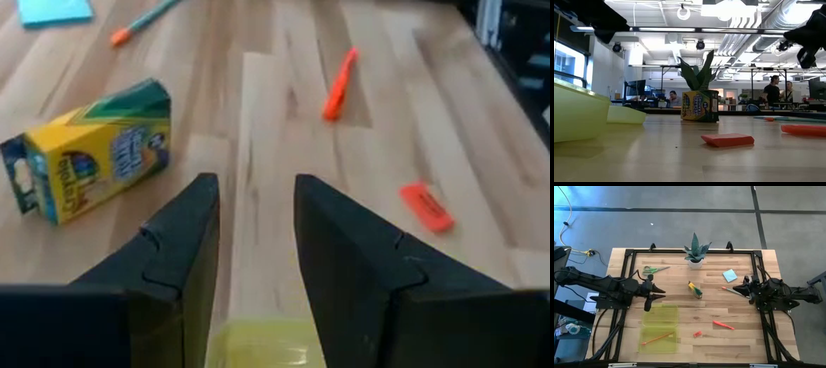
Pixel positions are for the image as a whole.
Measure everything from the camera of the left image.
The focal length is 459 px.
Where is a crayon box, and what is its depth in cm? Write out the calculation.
Pixel: (90, 147)
Edges: (13, 192), (170, 120)
Size in the image = √((170 - 13)² + (192 - 120)²) = 173 px
Actual size ≈ 12.1 cm
Distance from the camera = focal length × actual size / size in the image = 459 × 12.1 / 173 = 32.1 cm
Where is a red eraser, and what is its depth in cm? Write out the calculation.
Pixel: (423, 205)
Edges: (407, 184), (445, 231)
Size in the image = √((445 - 407)² + (231 - 184)²) = 60 px
Actual size ≈ 4.8 cm
Distance from the camera = focal length × actual size / size in the image = 459 × 4.8 / 60 = 36.7 cm
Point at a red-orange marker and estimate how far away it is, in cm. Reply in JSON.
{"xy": [340, 84], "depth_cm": 48.9}
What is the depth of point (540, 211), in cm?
40.1
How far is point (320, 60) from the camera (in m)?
0.530
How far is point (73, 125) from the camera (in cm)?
30.1
